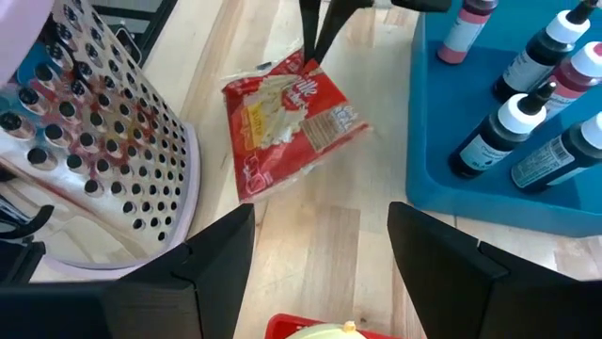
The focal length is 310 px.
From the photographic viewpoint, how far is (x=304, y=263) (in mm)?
266

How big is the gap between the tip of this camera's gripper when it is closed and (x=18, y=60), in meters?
0.132

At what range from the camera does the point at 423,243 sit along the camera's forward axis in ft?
0.272

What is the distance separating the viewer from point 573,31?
263 mm

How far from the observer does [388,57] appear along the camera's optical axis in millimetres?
374

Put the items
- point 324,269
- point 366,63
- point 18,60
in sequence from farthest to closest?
point 366,63
point 324,269
point 18,60

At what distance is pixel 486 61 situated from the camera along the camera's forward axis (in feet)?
1.216

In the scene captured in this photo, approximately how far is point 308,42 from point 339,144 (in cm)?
11.1

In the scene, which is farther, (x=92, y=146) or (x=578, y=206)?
(x=578, y=206)

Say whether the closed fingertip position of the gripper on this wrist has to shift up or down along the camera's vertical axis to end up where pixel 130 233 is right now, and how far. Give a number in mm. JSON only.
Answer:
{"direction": "down", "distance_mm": 26}

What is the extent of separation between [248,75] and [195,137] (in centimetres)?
10.9

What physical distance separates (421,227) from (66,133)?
0.513 ft

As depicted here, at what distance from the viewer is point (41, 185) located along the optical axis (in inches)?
5.36

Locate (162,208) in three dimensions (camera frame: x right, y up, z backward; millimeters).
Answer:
(-105, -32, -231)

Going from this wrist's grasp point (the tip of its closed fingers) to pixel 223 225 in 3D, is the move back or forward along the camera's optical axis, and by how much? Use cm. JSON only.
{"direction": "back", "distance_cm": 2.5}

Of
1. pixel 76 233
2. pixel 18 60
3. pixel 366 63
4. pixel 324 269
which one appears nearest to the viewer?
pixel 18 60

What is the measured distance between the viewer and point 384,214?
0.286m

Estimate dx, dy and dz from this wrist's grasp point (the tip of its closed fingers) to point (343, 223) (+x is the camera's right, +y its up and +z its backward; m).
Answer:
(0.030, -0.034, -0.172)

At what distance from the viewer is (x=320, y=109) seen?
0.734ft

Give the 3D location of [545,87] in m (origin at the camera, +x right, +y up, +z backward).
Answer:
(0.168, 0.055, -0.206)

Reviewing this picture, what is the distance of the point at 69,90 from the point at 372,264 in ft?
0.801

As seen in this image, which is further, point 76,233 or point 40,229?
point 76,233

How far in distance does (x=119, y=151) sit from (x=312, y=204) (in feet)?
0.552

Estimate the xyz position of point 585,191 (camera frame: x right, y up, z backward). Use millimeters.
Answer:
(271, -23, -285)

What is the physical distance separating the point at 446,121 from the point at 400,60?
0.097 meters

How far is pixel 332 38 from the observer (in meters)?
0.257

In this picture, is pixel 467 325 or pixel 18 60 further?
pixel 18 60
